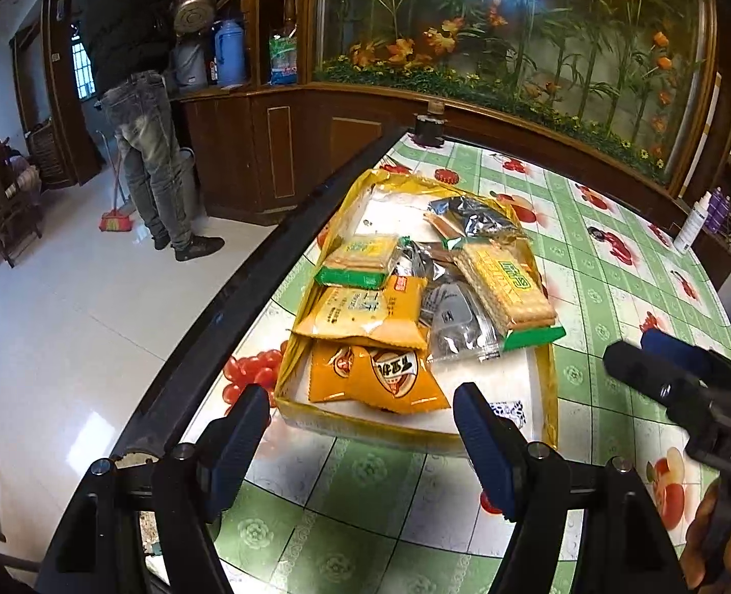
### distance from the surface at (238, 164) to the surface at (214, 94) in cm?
40.7 centimeters.

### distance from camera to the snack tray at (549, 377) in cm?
19.8 centimeters.

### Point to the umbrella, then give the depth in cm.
No umbrella in view, so I can't say.

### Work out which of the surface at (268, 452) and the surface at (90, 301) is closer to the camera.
The surface at (268, 452).

